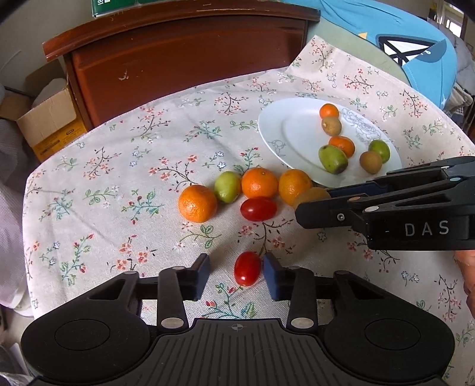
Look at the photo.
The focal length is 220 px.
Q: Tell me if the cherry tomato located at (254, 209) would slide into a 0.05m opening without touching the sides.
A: yep
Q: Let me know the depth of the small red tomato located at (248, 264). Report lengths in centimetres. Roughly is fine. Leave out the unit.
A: 15
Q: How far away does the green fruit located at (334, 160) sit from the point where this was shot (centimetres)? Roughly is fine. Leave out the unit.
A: 21
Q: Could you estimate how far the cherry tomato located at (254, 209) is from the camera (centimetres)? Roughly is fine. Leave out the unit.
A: 18
